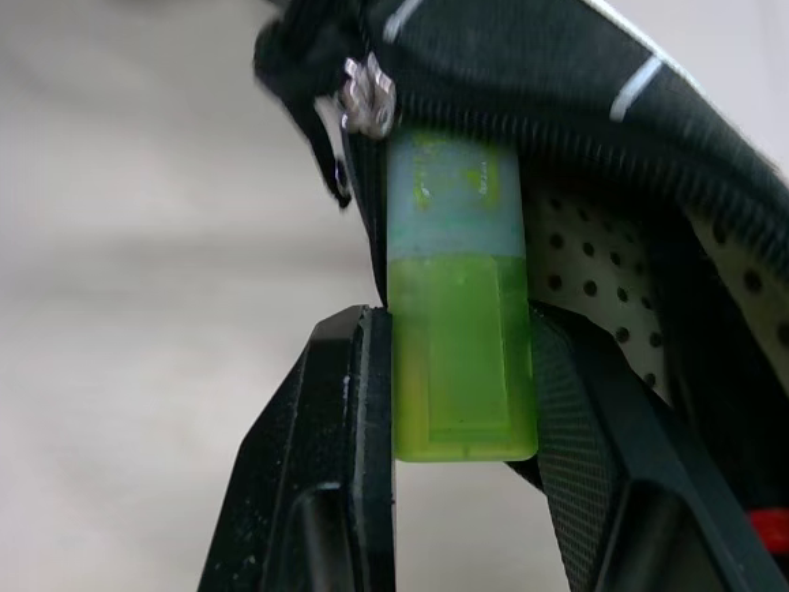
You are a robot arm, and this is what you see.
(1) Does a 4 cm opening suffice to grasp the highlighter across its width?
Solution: yes
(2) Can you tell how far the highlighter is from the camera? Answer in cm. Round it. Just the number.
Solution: 9
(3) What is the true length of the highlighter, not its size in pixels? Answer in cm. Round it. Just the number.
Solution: 5
